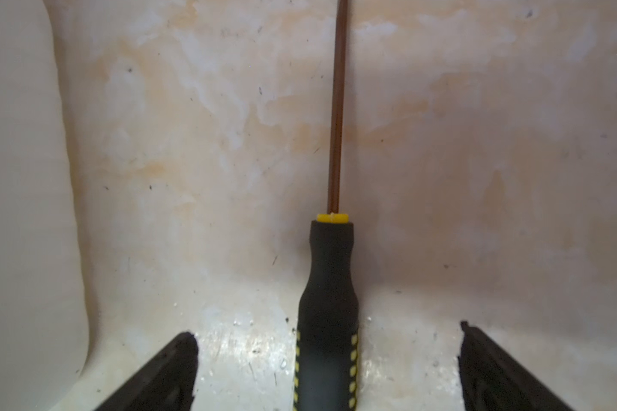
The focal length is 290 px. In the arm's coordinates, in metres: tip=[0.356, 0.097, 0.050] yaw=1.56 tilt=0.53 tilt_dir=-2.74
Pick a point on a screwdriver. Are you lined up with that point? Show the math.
Screwdriver: pixel (327, 295)
Going straight down, the gripper lands at: (325, 345)
Gap right in the image ≈ -0.001 m
Gap up in the image ≈ 0.014 m
Image right, in the arm's axes = (cos(yaw), sin(yaw)) = (cos(1.56), sin(1.56)) = (0.011, 1.000)
Image up, in the arm's axes = (-sin(yaw), cos(yaw)) = (-1.000, 0.011)
Move = gap right · image right + gap up · image up = -0.001 · (0.011, 1.000) + 0.014 · (-1.000, 0.011) = (-0.014, -0.001) m
New position = tip + move = (0.356, 0.097) + (-0.014, -0.001) = (0.342, 0.096) m
Distance to move = √((-0.014)² + (-0.001)²) = 0.014 m
Lined up (within 0.02 m)? 0.014 < 0.02, so yes
